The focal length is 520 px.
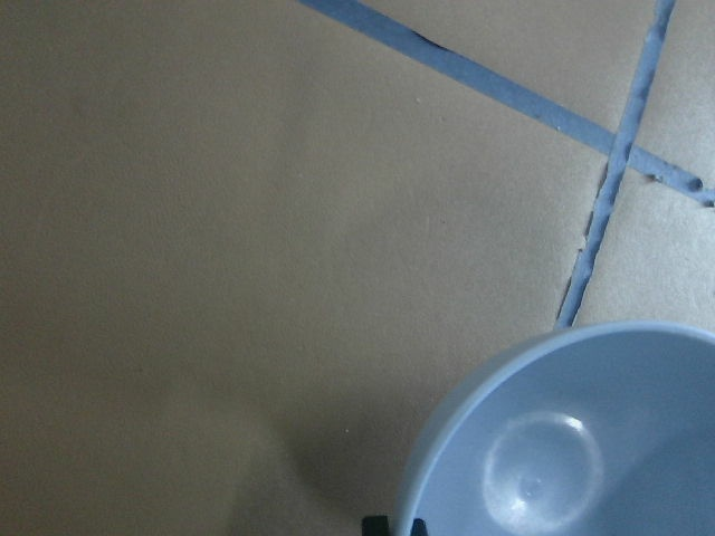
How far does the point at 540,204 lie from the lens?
8.60 inches

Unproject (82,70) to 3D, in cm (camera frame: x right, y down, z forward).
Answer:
(-8.7, -6.3, 16.3)

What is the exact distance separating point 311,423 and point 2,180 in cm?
12.9

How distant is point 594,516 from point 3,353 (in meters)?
0.216

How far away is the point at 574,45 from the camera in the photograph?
0.219 m

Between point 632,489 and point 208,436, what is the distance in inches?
6.29

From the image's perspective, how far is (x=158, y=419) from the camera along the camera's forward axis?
0.176 m

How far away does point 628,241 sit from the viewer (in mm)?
234

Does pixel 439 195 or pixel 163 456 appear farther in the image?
pixel 439 195

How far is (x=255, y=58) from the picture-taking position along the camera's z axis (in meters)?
0.179

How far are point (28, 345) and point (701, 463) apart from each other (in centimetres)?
23.3

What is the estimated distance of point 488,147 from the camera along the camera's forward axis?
0.209 meters

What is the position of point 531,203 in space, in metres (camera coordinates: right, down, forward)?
(0.072, -0.028, 0.217)

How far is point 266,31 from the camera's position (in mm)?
180

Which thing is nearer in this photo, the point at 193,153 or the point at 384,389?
the point at 193,153

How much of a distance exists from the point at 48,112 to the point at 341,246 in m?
0.104

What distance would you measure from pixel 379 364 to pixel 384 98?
0.330 ft

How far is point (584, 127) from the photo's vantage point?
22.3 centimetres

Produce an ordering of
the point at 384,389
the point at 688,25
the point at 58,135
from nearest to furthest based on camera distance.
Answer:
1. the point at 58,135
2. the point at 384,389
3. the point at 688,25

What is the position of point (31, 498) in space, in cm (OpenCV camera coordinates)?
(-10.4, 7.3, 16.5)

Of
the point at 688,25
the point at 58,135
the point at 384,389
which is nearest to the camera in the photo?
the point at 58,135

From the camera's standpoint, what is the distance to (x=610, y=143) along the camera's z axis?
0.748 feet

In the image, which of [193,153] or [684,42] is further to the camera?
[684,42]
